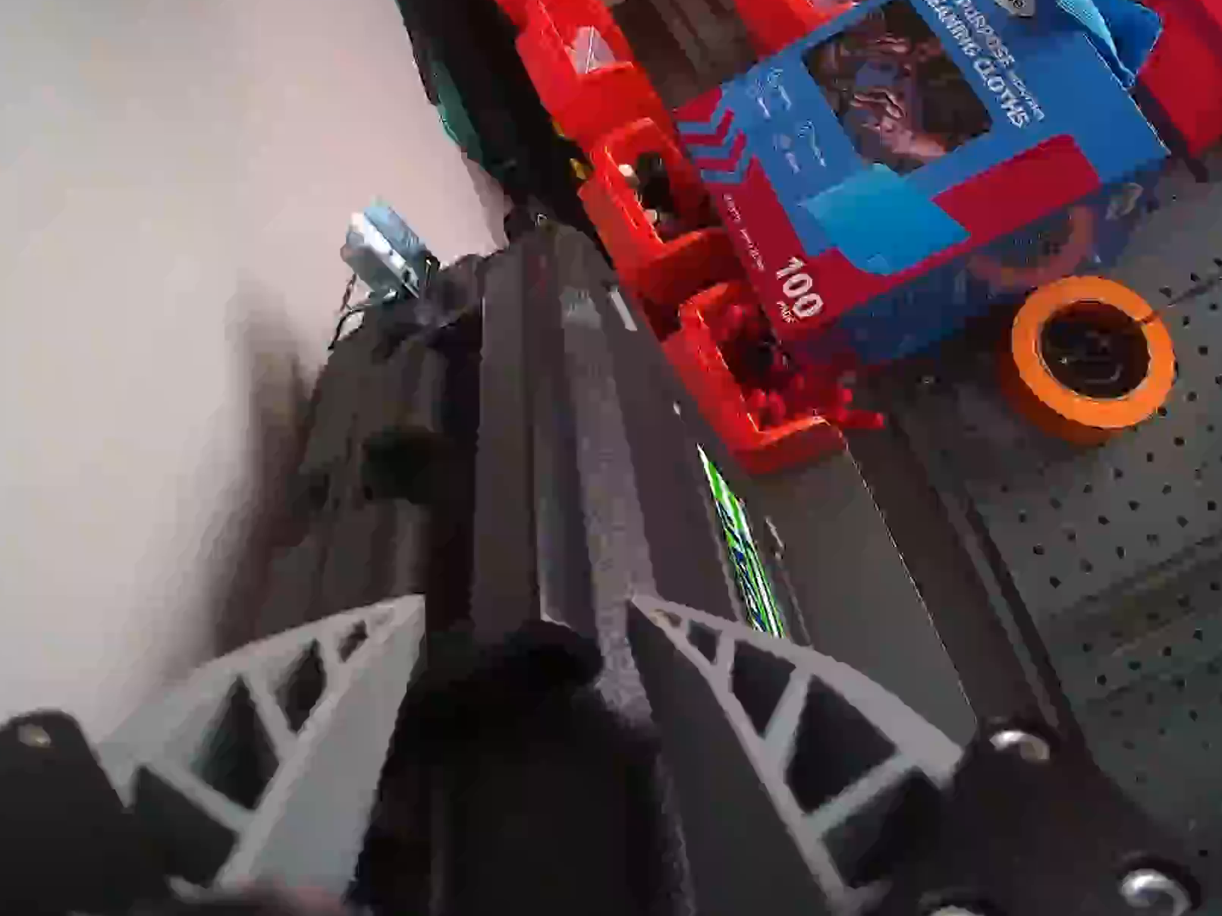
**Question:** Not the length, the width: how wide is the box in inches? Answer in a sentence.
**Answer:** The estimated width of the box is 9.2 in.

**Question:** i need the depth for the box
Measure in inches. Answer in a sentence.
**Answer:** Seen from the camera, the box lies at a depth of 15.6 in.

